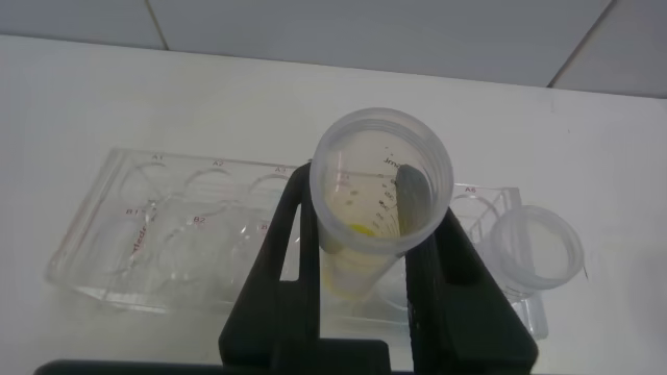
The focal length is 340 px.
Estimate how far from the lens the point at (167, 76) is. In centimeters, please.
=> Around 33.8 centimetres.
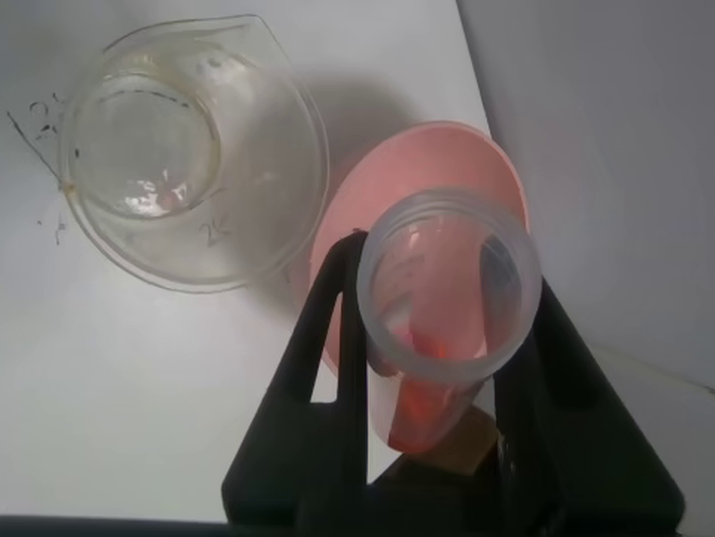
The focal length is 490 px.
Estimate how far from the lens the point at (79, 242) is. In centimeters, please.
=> Around 22.8 centimetres.
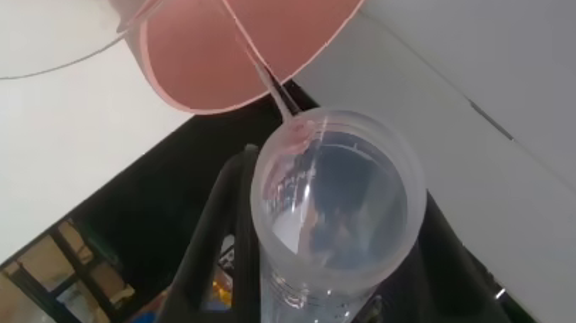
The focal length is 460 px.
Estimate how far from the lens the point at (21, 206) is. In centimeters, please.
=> Around 30.4 centimetres.
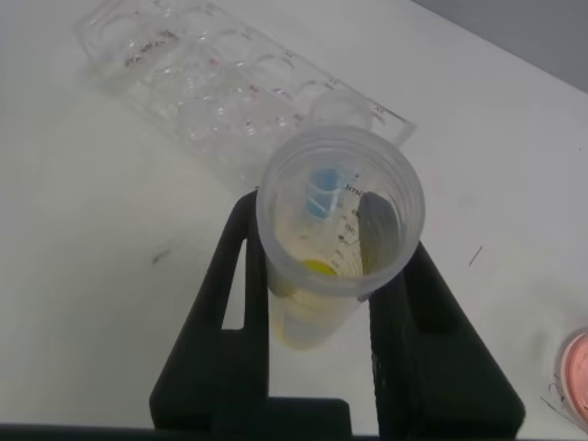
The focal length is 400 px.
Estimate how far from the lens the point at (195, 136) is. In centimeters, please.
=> Around 32.6 centimetres.
